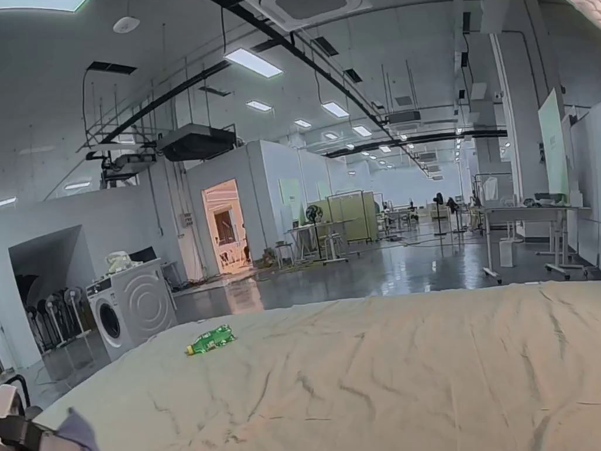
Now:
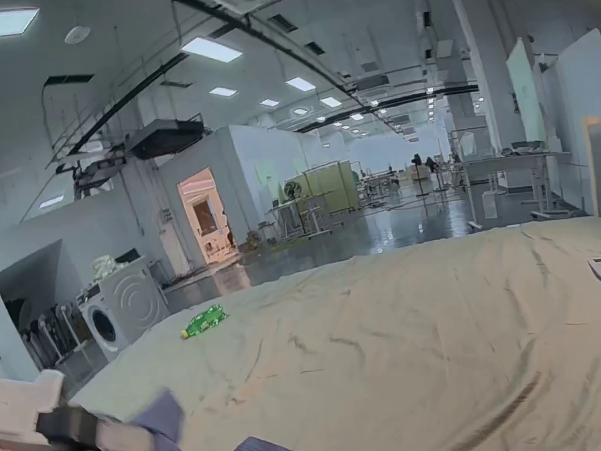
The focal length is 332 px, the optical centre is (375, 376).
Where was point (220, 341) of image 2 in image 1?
[226, 367]
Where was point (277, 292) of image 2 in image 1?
[288, 322]
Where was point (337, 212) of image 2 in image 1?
[354, 241]
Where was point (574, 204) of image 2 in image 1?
[590, 261]
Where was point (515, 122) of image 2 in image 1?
[539, 172]
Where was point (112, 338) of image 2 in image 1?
[116, 335]
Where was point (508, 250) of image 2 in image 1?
[526, 311]
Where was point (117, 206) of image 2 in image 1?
[141, 202]
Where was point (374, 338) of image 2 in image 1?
[385, 393]
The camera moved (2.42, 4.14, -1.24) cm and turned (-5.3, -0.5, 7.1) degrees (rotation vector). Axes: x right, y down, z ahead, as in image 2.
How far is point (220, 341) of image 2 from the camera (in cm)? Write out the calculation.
Match in image 1: (226, 367)
Lens distortion: too large to triangulate
Depth ≈ 81.9 cm
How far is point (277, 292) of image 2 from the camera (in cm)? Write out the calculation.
Match in image 1: (288, 322)
Lens distortion: small
Corrected for the turn = (288, 322) rotated by (5.3, 0.5, -7.1) degrees = (282, 301)
Parallax in y = 301 - 292 = 9 px, too small to triangulate
Depth ≈ 107.1 cm
